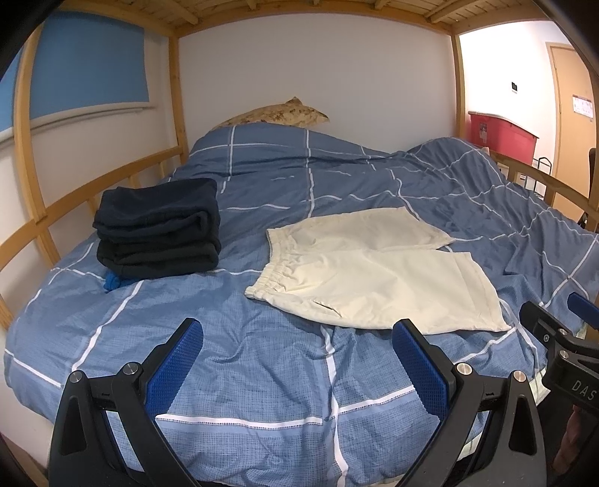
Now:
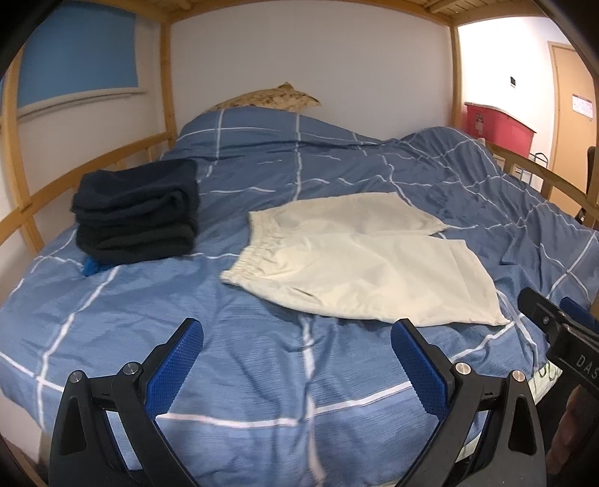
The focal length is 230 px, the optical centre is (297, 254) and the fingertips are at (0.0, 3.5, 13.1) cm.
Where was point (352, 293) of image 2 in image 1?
[368, 306]
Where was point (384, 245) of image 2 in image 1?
[394, 260]
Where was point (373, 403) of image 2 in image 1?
[387, 402]
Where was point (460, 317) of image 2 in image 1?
[464, 325]
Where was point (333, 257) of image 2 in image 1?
[348, 273]
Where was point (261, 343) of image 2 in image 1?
[288, 353]
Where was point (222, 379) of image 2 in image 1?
[253, 385]
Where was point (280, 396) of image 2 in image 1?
[307, 398]
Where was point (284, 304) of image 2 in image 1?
[307, 317]
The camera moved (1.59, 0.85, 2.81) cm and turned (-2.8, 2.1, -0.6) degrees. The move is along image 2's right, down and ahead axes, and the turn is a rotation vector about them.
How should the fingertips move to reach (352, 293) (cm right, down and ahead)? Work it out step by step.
In image 1: (368, 306)
Lens distortion: small
With the camera's turn undone = (368, 306) rotated by (2.8, -2.1, 0.6) degrees = (358, 295)
Shift in x = 358 - 352 = 6 px, too small to triangulate
Depth by eye ≈ 26.4 cm
Right of the camera ≈ 6.5 cm
Down from the camera ≈ 4.6 cm
Offset = (right, down, depth) - fingertips = (6.5, 4.6, 26.4) - (0.0, 3.5, 13.1) = (6.5, 1.1, 13.3) cm
Would the fingertips close on that exact spot? no
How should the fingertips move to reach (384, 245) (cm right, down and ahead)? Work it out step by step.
In image 1: (394, 260)
Lens distortion: small
With the camera's turn undone = (394, 260) rotated by (2.8, -2.1, 0.6) degrees = (384, 250)
Shift in y = 250 - 245 = 5 px, too small to triangulate
Depth by eye ≈ 35.2 cm
Right of the camera ≈ 14.0 cm
Down from the camera ≈ -1.4 cm
Offset = (right, down, depth) - fingertips = (14.0, -1.4, 35.2) - (0.0, 3.5, 13.1) = (14.0, -4.9, 22.1) cm
Would the fingertips close on that exact spot? no
